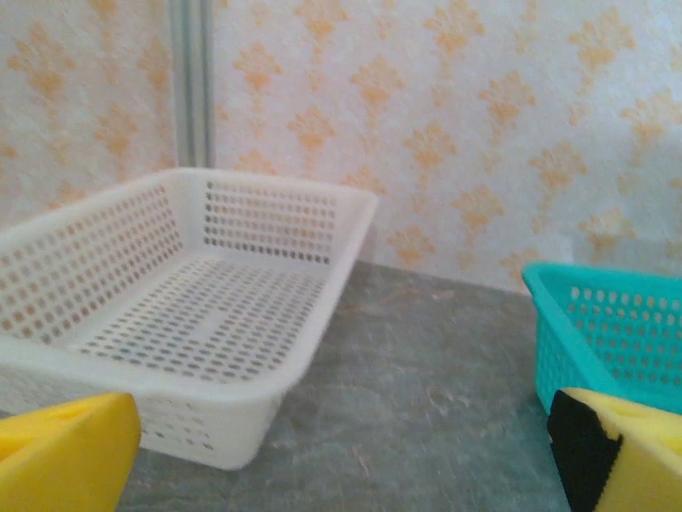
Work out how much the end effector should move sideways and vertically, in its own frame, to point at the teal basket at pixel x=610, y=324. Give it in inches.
In gripper coordinates, pointing the fingers straight at the teal basket at pixel x=610, y=324 calls for a shift of 9.0 inches to the right and 5.2 inches down.
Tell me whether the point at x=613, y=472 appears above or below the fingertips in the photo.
In the photo, the point at x=613, y=472 is below the fingertips.
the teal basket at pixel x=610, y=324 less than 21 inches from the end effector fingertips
yes
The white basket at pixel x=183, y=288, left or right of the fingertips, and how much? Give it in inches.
In the left-right direction, the white basket at pixel x=183, y=288 is displaced from the claw by 6.7 inches to the left.
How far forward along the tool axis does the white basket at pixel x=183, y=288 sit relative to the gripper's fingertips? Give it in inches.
The gripper's remaining advance to be level with the white basket at pixel x=183, y=288 is 12.6 inches.
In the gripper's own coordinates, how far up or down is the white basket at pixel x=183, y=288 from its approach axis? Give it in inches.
The up/down move of the end effector in its own frame that lines it up with the white basket at pixel x=183, y=288 is 6.1 inches down.
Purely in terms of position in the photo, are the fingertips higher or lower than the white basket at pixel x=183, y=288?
The fingertips are lower in the photo.
